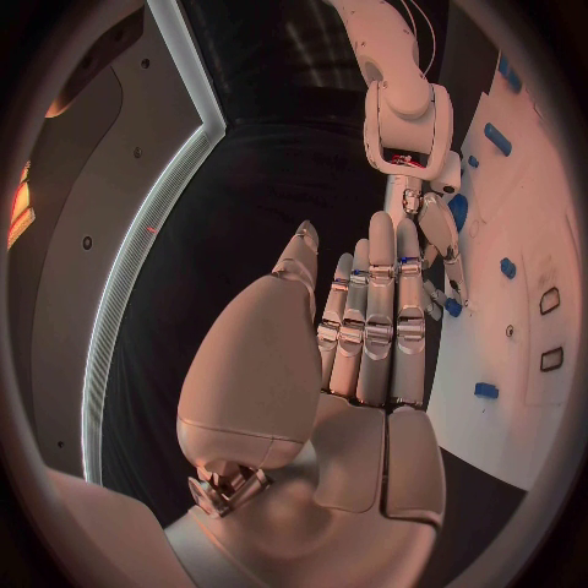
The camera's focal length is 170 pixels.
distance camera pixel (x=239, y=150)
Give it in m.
Close to 1.069 meters.
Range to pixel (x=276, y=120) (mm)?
Pixel (x=276, y=120) sits about 1082 millimeters away.
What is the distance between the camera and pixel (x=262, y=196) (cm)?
Roughly 88.8 centimeters from the viewpoint.
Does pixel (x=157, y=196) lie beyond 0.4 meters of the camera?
Yep
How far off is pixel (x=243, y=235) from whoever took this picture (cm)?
The camera is 84.0 centimeters from pixel (x=243, y=235).
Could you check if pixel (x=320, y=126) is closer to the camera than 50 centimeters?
Nope
